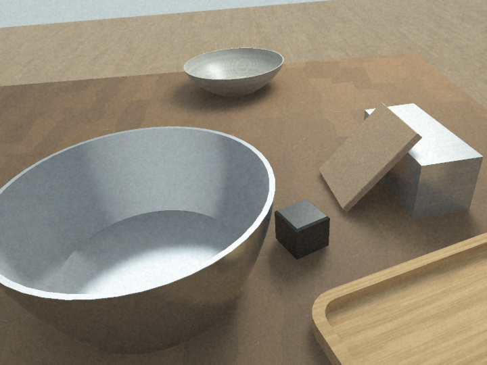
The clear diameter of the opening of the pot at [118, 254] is 15.2 cm.
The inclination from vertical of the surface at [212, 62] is 39 deg.
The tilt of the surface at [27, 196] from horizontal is 78 deg.
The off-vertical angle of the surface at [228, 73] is 55 deg.
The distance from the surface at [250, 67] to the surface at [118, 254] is 36.3 cm.
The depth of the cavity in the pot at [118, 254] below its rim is 5.8 cm.
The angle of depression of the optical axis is 33 deg.
